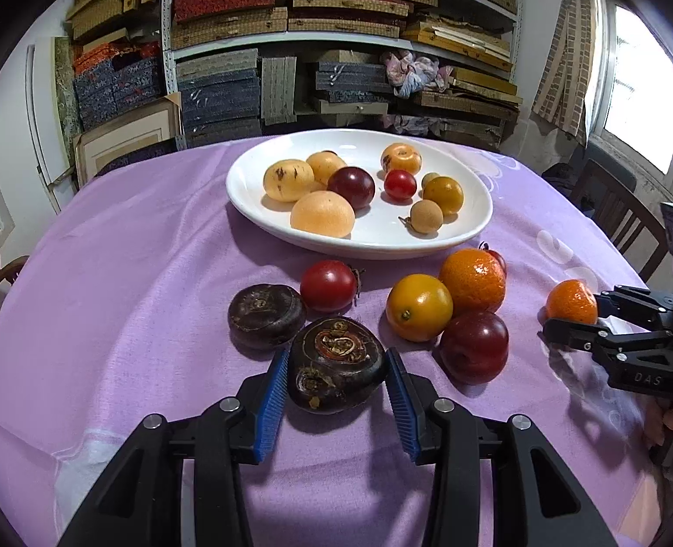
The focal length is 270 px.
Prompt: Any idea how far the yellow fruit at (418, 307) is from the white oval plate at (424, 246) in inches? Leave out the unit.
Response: 1.9

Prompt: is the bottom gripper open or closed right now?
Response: Partly open, around an object

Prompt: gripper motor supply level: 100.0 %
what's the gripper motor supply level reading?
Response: 100.0 %

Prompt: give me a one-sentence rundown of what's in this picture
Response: A table with a purple cloth holds a white dish of small round fruits and vegetables with more in front of it, a gripper reaches in from the bottom, another gripper holds an orange fruit at the right, and shelves of boxes stand behind.

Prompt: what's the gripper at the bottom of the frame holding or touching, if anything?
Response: It has a dark, glossy, round flattened fruit or vegetable between its blue-tipped jaws.

